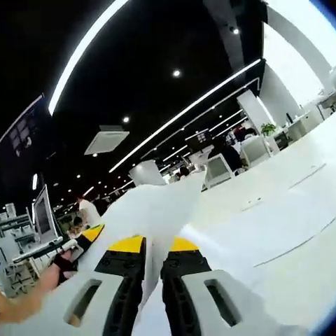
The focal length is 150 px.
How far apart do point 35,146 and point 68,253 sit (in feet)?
2.11

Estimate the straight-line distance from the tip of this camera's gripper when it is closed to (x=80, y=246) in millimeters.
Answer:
205

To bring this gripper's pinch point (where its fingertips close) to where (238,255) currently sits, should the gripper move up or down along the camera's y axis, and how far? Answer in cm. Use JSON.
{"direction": "down", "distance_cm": 8.6}

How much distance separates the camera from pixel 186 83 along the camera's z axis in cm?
312.9

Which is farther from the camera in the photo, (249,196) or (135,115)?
(135,115)

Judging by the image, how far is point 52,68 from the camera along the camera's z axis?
3.977 ft

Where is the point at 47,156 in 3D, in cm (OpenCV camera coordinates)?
(-58.9, -6.0, 54.4)

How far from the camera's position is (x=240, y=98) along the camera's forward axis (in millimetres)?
4815

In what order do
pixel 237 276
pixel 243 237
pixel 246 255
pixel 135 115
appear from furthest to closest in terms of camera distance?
pixel 135 115
pixel 243 237
pixel 246 255
pixel 237 276

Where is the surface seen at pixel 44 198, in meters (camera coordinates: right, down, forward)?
(-0.569, 0.143, 0.496)

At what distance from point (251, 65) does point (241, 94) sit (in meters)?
1.92

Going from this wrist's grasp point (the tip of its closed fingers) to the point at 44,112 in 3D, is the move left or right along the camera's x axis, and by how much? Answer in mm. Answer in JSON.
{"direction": "left", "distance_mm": 601}

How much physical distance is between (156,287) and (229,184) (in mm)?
729

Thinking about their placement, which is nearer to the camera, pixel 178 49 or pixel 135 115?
pixel 178 49

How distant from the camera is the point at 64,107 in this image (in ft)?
6.66

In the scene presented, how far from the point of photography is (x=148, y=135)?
4.83 m

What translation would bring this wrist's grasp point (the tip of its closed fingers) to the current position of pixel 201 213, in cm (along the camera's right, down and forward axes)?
(13.8, 12.5, 43.3)

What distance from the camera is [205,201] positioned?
28.12 inches

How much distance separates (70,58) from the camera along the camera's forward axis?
1038 millimetres

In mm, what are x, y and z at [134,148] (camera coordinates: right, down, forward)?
(-1170, -686, 5100)

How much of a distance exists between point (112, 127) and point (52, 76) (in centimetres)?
194.7

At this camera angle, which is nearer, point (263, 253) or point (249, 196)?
point (263, 253)

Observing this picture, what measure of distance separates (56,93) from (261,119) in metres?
6.08

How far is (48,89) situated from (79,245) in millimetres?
2504

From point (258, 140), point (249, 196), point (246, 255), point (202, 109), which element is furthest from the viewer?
point (202, 109)

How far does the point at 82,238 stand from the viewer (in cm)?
22.6

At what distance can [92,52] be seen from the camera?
54.17 inches
